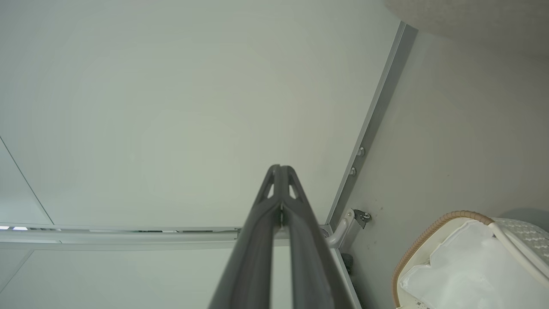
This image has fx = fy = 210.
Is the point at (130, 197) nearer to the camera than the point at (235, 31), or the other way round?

The point at (235, 31)

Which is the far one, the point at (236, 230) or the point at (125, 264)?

The point at (236, 230)

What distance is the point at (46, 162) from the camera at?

About 64.6 cm

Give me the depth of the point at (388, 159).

About 70.3 cm

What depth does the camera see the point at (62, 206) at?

About 74.8 cm

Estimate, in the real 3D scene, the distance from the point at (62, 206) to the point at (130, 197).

About 25.4 cm

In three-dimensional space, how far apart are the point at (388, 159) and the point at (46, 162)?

About 112.4 cm

